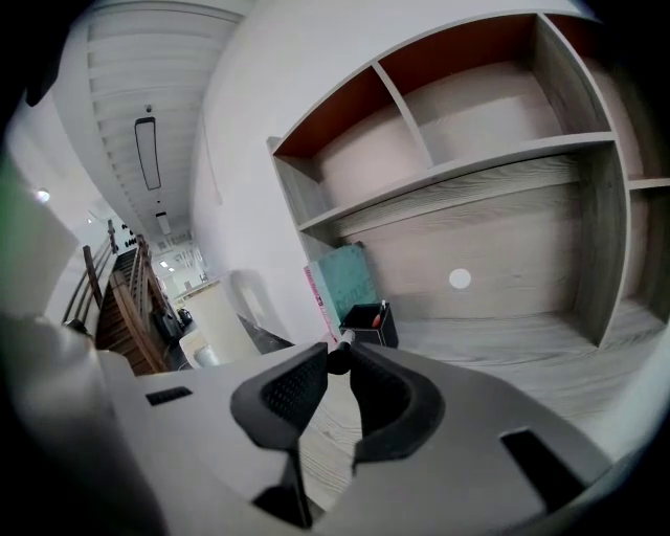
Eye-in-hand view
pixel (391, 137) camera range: 11 inches
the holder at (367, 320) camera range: 13 inches
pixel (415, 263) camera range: 14 inches
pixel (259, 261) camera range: 37 inches
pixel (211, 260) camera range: 87 inches
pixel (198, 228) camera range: 90 inches
